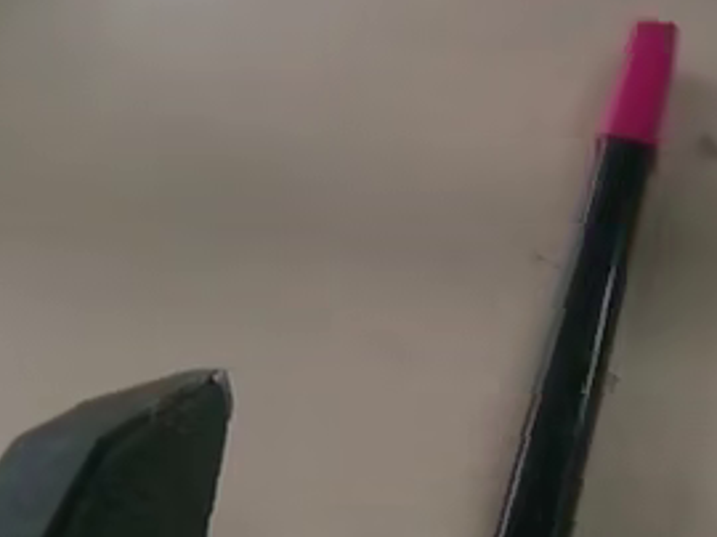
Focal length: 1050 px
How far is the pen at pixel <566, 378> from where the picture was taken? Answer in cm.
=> 14.2
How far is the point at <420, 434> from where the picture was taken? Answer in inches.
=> 5.8
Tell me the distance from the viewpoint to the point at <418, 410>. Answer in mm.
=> 149
